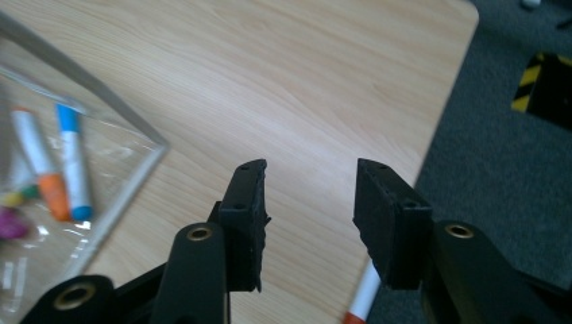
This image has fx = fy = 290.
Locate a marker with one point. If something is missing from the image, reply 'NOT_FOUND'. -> <362, 297>
